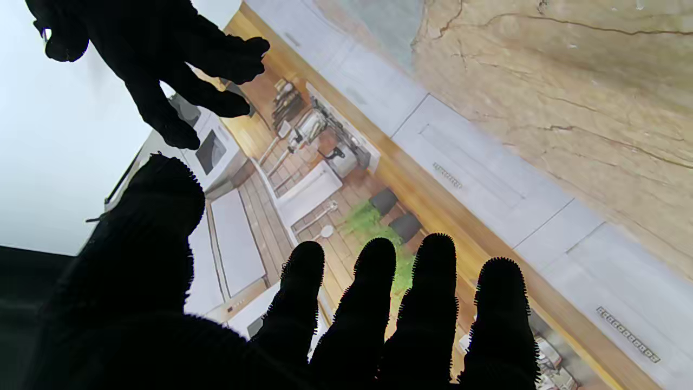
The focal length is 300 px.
Checking the spot at x=58, y=182 against the spot at x=618, y=70, the one with less depth is the spot at x=618, y=70.
In the depth comparison of the spot at x=275, y=190 and the spot at x=401, y=35, the closer one is the spot at x=401, y=35.
The actual distance between the spot at x=275, y=190 and the spot at x=465, y=93 is close to 53.1 centimeters.
